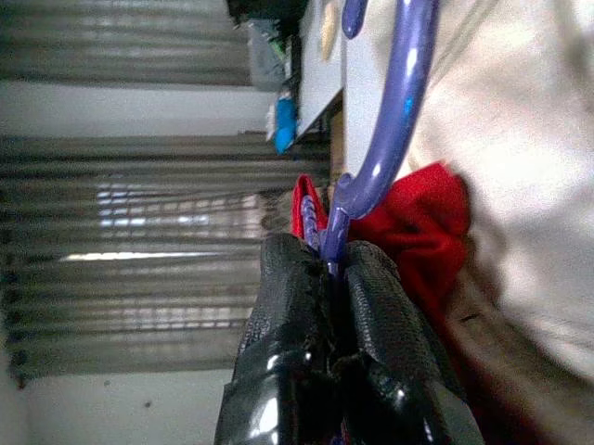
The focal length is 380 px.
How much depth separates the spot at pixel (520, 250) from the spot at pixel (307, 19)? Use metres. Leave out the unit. 0.860
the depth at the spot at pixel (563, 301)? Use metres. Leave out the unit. 0.143
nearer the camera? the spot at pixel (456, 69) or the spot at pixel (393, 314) spot at pixel (393, 314)
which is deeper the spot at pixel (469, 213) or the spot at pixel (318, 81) spot at pixel (318, 81)
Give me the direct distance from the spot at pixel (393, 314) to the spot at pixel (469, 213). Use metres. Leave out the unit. 0.143
